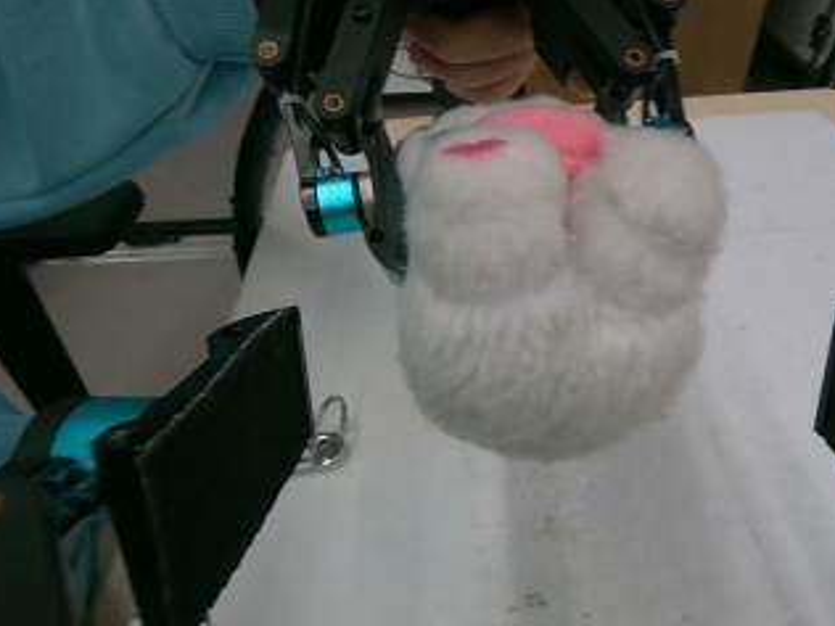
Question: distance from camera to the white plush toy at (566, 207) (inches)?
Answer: 3

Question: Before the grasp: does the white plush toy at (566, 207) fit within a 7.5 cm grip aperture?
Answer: Yes

